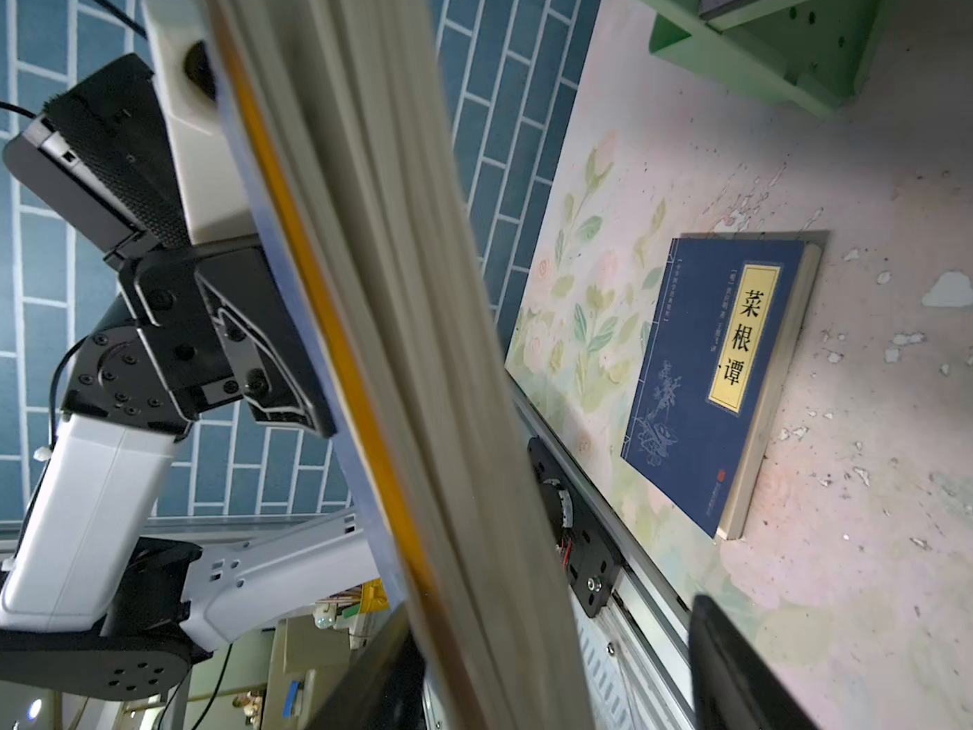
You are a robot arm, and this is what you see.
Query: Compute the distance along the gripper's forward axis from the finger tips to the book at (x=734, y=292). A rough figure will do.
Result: approximately 25 cm
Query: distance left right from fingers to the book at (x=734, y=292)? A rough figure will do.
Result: right: 13 cm
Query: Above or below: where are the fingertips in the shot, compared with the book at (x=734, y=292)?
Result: below
